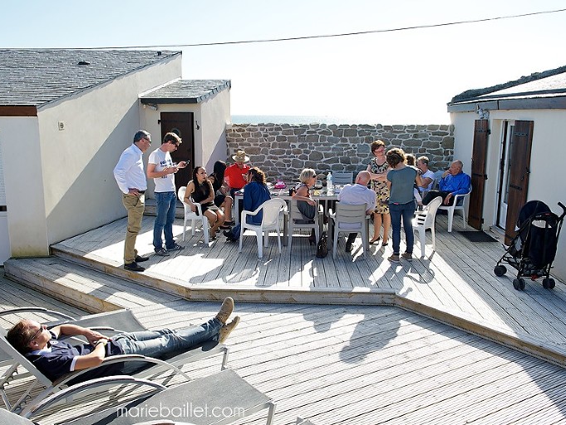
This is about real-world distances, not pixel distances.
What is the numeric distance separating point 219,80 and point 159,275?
23.7 feet

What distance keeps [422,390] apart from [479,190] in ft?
18.8

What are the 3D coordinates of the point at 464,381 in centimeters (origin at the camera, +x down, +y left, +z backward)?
(126, -136, -382)

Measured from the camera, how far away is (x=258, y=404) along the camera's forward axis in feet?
9.70

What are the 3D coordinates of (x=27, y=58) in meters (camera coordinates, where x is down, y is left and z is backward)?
(-3.00, 4.98, -9.97)

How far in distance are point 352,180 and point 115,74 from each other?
5062 millimetres

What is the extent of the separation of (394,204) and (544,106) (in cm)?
207

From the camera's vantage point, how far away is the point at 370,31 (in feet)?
39.4

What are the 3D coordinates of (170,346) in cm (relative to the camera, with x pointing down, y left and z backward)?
(95, 80, -364)

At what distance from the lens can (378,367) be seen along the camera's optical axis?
158 inches

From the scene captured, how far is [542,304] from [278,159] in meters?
7.05

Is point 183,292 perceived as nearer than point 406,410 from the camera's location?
No

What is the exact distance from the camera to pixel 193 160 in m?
10.1

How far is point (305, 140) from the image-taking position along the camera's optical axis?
36.4 ft

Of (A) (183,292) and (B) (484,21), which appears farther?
(B) (484,21)

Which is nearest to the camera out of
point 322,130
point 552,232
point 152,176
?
point 552,232

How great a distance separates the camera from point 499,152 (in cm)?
832

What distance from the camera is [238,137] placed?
11.3m

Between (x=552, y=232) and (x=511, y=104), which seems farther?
(x=511, y=104)

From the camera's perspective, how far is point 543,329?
444cm

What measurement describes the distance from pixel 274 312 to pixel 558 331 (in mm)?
2595

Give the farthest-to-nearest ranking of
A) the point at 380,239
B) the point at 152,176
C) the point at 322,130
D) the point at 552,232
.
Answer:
the point at 322,130 > the point at 380,239 > the point at 152,176 > the point at 552,232

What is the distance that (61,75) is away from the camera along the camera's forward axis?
28.6 ft
